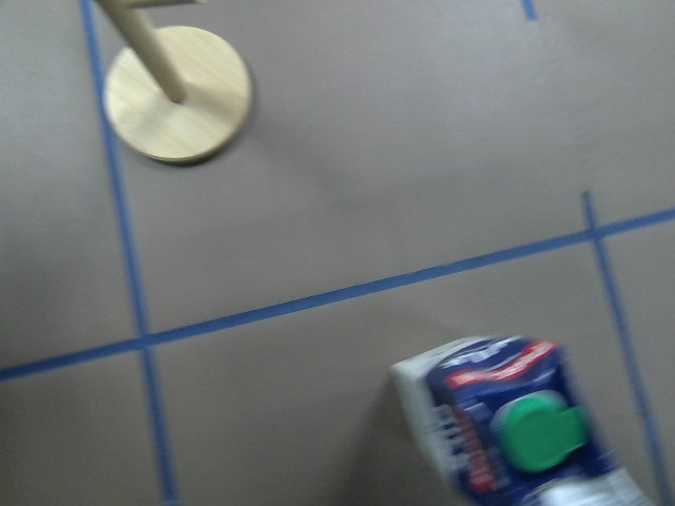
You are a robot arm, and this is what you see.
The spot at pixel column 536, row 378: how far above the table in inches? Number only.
7.2

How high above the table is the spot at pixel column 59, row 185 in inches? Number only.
0.0

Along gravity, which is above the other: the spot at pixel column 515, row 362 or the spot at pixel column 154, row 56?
spot at pixel column 515, row 362

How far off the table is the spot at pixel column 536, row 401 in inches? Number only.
7.5

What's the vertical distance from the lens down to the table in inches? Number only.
16.8

